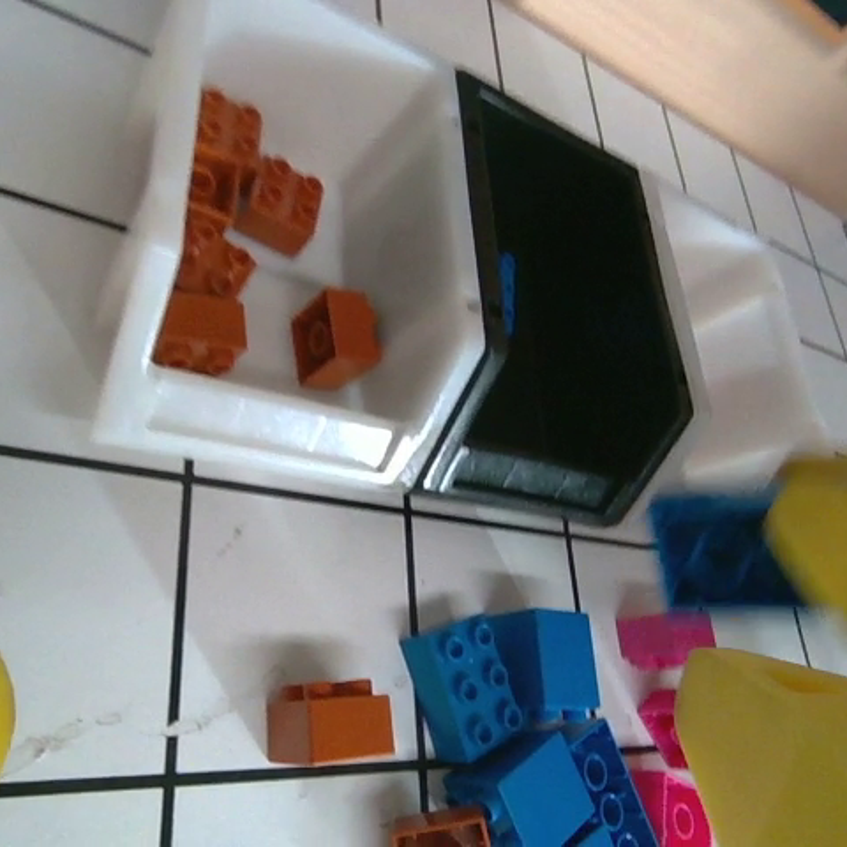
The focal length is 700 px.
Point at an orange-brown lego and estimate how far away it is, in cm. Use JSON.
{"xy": [322, 722], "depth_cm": 21.9}
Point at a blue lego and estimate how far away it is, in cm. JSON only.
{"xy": [459, 674], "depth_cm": 26.6}
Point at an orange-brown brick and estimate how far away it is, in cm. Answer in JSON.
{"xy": [277, 216], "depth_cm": 29.6}
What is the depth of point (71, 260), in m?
0.263
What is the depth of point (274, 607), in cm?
25.7
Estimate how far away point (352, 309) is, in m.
0.281
